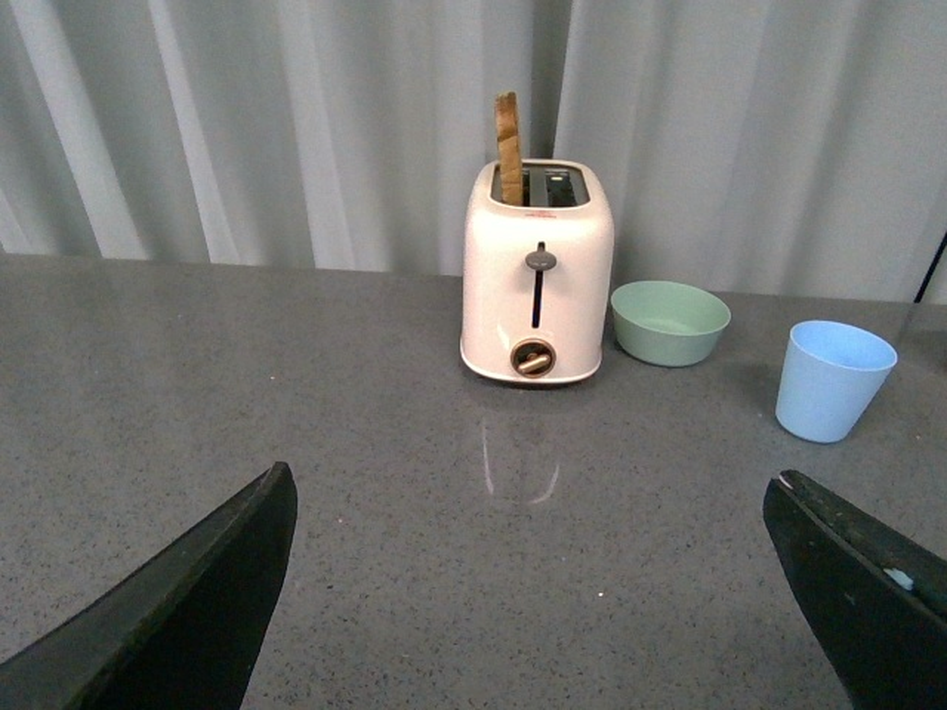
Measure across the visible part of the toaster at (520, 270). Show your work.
Actual size ≈ 12.5 cm
Edge pixels: (463, 269), (609, 274)
Size in the image = √((609 − 463)² + (274 − 269)²) = 146 px
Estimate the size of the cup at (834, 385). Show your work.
Actual size ≈ 10.4 cm
Edge pixels: (822, 443), (847, 326)
Size in the image = √((847 − 822)² + (443 − 326)²) = 120 px
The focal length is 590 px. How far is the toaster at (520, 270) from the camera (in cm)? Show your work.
Distance from the camera = focal length × actual size / size in the image = 590 × 12.5 / 146 = 50.5 cm
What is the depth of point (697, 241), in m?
0.719
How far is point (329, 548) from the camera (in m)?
0.395
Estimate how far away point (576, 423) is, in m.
0.515
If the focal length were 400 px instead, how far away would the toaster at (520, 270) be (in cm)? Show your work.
Distance from the camera = focal length × actual size / size in the image = 400 × 12.5 / 146 = 34.2 cm
